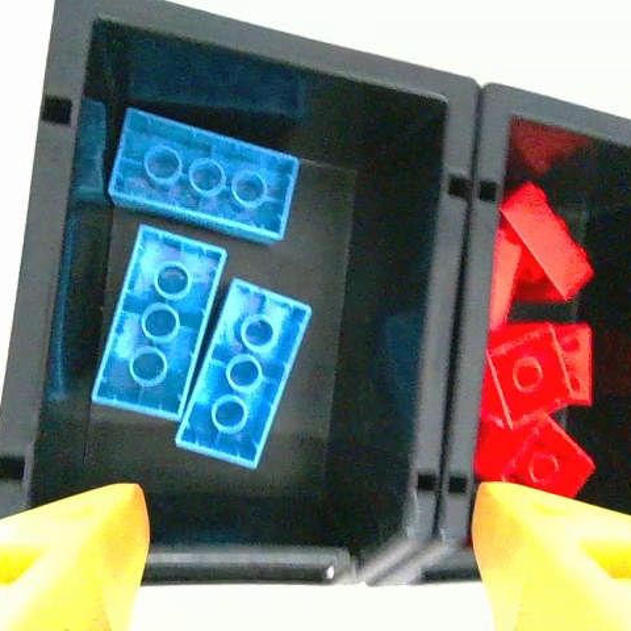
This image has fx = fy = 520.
If you use the small blue brick at x=247, y=367 as a reference, is the red lego at x=554, y=270 on the left or the right in the photo?
Right
Quick check: is the long blue lego at x=183, y=171 to the left of the end effector? Return a boolean.
True
On the screen, to get to the long blue lego at x=183, y=171, which vertical direction does the red lego at x=554, y=270 need to take?
Up
The long blue lego at x=183, y=171 won't move. To reach it, does the small blue brick at x=247, y=367 go up or down in the image?
Up
